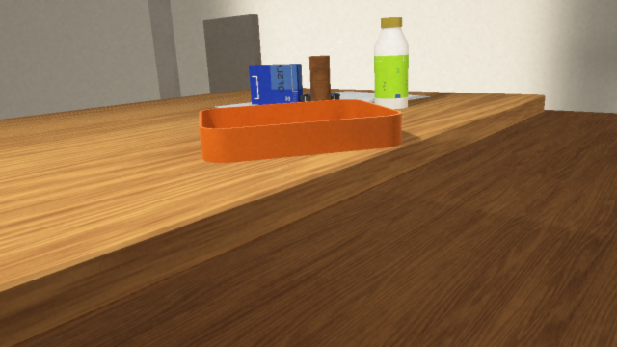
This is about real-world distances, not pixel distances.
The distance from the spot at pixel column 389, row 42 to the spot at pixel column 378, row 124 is 27.3 cm.
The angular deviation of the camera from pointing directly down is 75 degrees.
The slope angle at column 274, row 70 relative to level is 90 degrees.
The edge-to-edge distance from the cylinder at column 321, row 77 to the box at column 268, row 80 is 6.2 cm.
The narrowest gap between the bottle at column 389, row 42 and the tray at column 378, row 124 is 12.5 cm.
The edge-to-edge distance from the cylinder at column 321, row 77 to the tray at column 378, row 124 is 10.8 cm.
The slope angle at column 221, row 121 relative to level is 90 degrees.
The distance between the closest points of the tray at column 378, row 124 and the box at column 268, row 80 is 19.6 cm.
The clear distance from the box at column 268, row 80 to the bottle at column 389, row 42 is 12.7 cm.
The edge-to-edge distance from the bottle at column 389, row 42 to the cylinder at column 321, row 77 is 6.5 cm.
